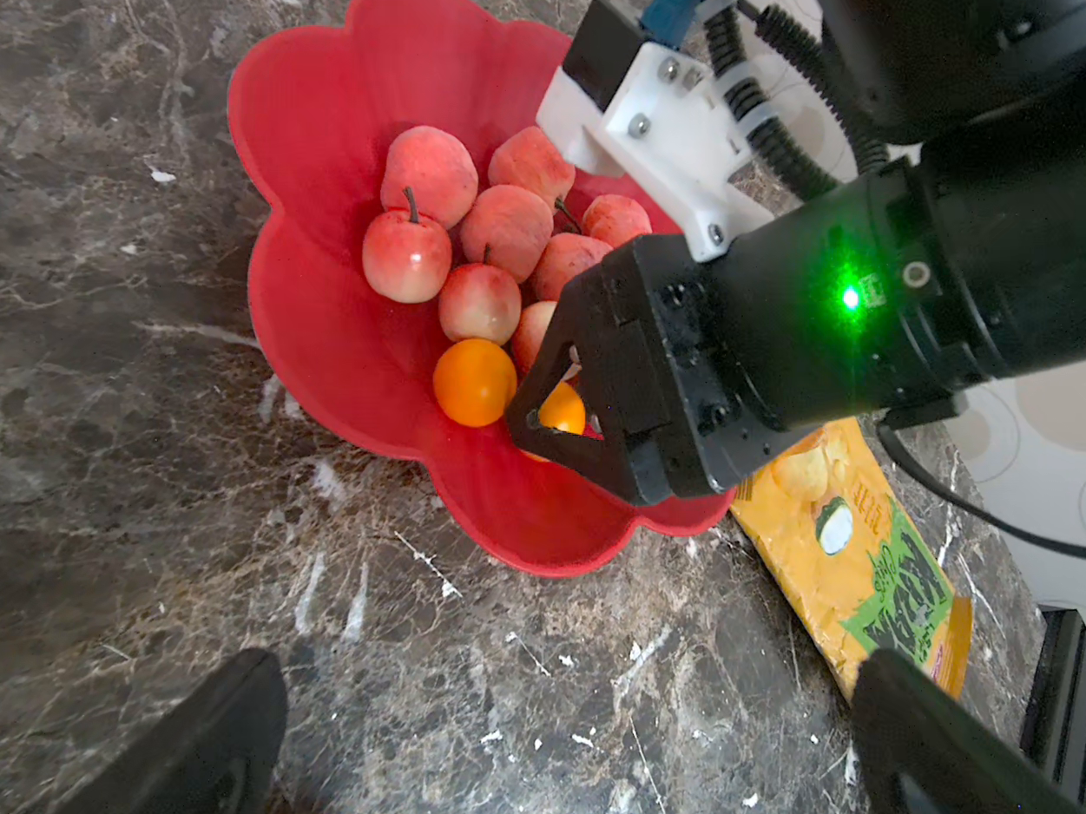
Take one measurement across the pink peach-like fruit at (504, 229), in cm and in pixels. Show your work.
Physical span ≈ 3.6 cm
Endpoints: (469, 212), (543, 249)
Apparent span = √((543 - 469)² + (249 - 212)²) = 83 px
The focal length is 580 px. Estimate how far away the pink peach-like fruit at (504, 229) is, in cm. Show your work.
Distance from the camera = focal length · physical span / apparent span = 580 · 3.6 / 83 = 25.2 cm
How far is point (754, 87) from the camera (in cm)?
17.4
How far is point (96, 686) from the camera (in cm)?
15.8
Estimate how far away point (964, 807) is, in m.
0.070
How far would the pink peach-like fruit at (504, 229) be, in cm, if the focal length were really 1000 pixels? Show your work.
Distance from the camera = focal length · physical span / apparent span = 1000 · 3.6 / 83 = 43.4 cm
